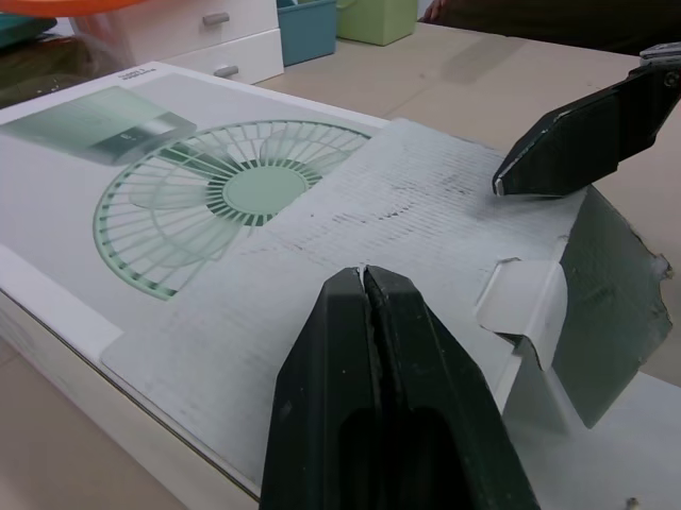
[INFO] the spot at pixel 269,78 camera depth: 46.2 cm
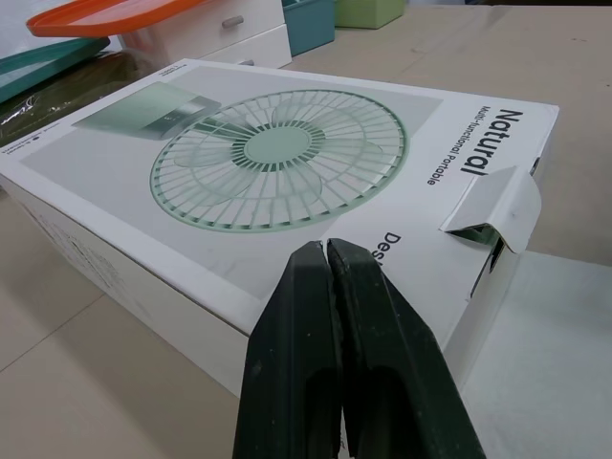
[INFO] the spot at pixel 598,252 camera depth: 18.9 cm
